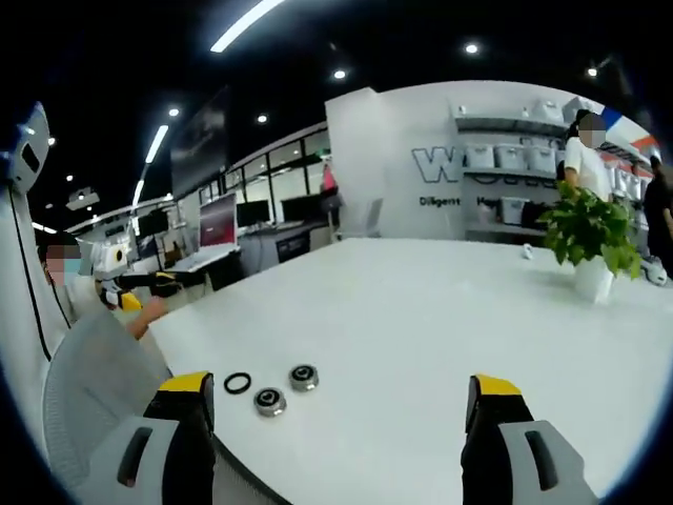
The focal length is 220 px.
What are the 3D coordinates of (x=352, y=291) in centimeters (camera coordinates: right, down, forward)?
(3.7, 6.2, 58.9)

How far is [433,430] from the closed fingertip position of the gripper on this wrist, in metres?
0.17

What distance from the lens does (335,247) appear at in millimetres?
1170

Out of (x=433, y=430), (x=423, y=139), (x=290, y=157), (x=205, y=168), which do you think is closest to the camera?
(x=433, y=430)

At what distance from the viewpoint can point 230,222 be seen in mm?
826

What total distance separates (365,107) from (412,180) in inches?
43.10

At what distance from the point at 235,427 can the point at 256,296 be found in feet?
1.50

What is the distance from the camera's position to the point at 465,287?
0.52m

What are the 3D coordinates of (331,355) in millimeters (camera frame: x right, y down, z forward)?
(-12, 142, 346)

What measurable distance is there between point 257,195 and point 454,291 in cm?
489.5

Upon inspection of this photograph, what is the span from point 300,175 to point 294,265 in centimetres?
348.2

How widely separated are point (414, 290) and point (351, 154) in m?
2.43

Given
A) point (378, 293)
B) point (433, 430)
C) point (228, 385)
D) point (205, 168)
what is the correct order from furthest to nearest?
point (205, 168) > point (378, 293) > point (228, 385) > point (433, 430)

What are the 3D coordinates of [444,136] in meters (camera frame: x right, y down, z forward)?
(1.225, -1.543, 2.036)

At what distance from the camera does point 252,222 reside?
2857 millimetres

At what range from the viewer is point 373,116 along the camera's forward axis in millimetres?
2181

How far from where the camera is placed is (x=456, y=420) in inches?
7.29

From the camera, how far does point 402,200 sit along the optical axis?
2.58m

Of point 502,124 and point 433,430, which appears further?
point 502,124

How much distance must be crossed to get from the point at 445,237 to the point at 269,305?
244.8cm

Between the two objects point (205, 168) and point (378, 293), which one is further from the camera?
point (205, 168)

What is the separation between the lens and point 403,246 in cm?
103.1

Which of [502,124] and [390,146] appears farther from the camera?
[390,146]

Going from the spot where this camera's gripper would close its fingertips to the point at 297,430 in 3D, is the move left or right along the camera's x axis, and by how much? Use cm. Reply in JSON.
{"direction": "left", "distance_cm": 5.3}

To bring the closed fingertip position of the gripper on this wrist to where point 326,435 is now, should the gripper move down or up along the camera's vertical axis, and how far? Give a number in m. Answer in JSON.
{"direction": "down", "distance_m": 0.126}

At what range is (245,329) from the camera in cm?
44.6

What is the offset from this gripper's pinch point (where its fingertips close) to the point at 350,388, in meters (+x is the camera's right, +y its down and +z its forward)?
(0.012, 0.101, 0.144)
